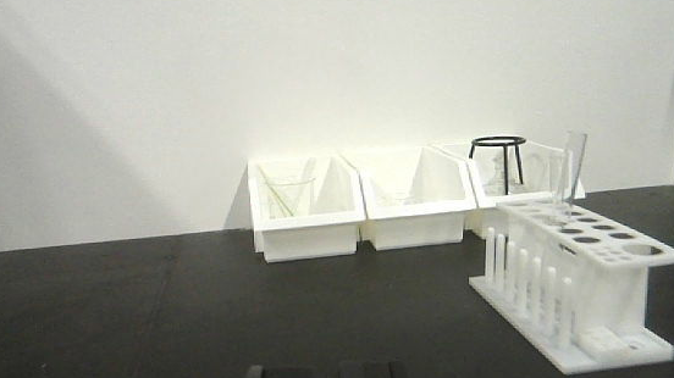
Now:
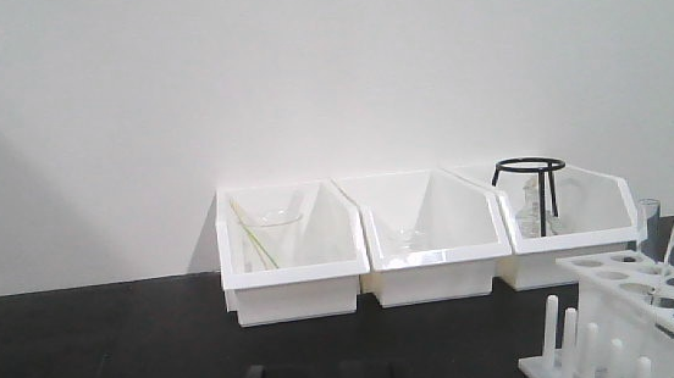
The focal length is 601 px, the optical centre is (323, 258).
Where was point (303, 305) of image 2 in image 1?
[314, 246]
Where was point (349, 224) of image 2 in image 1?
[351, 184]
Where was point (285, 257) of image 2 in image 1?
[300, 212]
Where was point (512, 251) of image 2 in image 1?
[476, 206]
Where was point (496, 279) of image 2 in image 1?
[467, 231]
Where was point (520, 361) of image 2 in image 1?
[470, 279]
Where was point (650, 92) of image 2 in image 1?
[607, 82]
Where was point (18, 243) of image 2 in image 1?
[92, 201]
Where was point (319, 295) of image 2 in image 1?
[326, 238]
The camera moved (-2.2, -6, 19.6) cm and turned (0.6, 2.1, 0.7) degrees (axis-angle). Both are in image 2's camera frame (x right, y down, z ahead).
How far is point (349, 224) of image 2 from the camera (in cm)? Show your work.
In image 1: (351, 184)
Lens distortion: small
With the camera's turn undone = (351, 184) rotated by (-0.6, -2.1, -0.7) degrees = (328, 190)
Shift in y = 190 − 224 = -34 px
Pixels from centre = 190 − 258 = -68 px
Depth = (focal length × move down − pixels from centre × move ahead) ÷ shift = (601 × (-6) − (-68) × 19.6) ÷ (-34) = (-3606 − (-1332.8)) ÷ (-34) = -2273.2 ÷ (-34) = 66.9 cm
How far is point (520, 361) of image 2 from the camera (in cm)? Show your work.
In image 1: (470, 279)
Lens distortion: small
With the camera's turn undone = (470, 279) rotated by (-0.6, -2.1, -0.7) degrees = (447, 283)
Shift in y = 283 − 361 = -78 px
Pixels from centre = 283 − 258 = 25 px
Depth = (focal length × move down − pixels from centre × move ahead) ÷ shift = (601 × (-6) − 25 × 19.6) ÷ (-78) = (-3606 − 490) ÷ (-78) = -4096 ÷ (-78) = 52.5 cm
